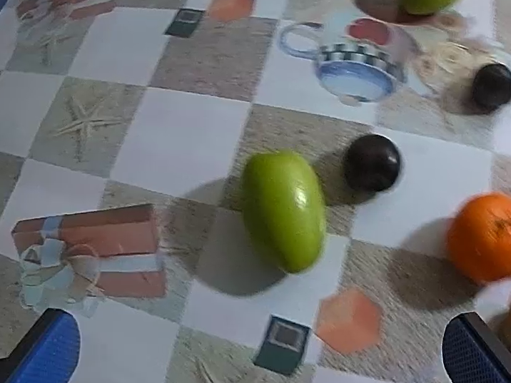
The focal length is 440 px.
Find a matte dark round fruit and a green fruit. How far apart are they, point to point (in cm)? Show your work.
Matte dark round fruit: pixel (370, 160), depth: about 19.6 cm
Green fruit: pixel (283, 205), depth: about 18.2 cm
Difference in the image plane: about 4.5 cm
Depth difference = 19.6 - 18.2 = 1.4 cm
Distance = sqrt(difference in the image plane^2 + depth difference^2) = sqrt(4.5^2 + 1.4^2) = 4.7 cm
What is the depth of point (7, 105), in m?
0.27
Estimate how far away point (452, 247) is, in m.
0.18
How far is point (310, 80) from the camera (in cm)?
24.1
